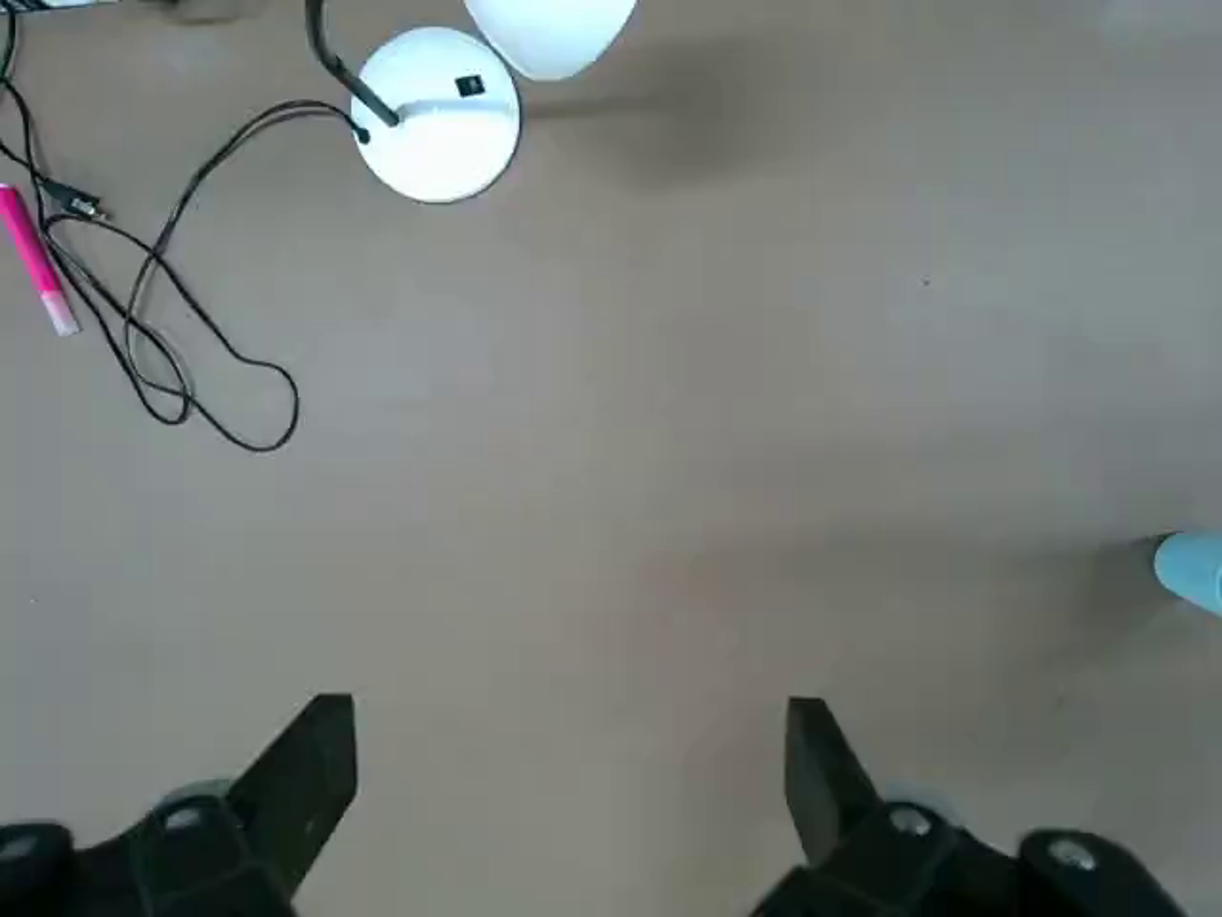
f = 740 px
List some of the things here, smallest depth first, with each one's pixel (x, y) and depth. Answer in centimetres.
white desk lamp: [438, 109]; 61.1 cm
black cable: [172, 404]; 64.6 cm

